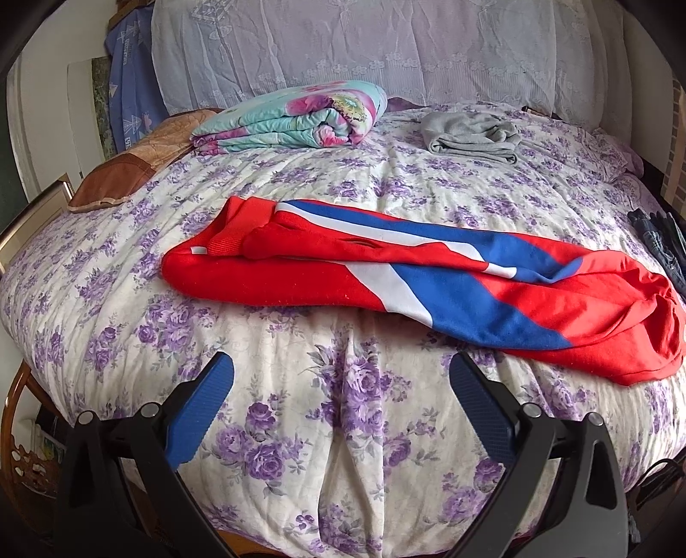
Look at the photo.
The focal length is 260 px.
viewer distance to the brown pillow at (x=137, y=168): 43.3 centimetres
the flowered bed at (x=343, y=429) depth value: 13.3 centimetres
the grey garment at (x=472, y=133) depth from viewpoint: 47.7 centimetres
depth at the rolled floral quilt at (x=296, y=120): 47.1 centimetres
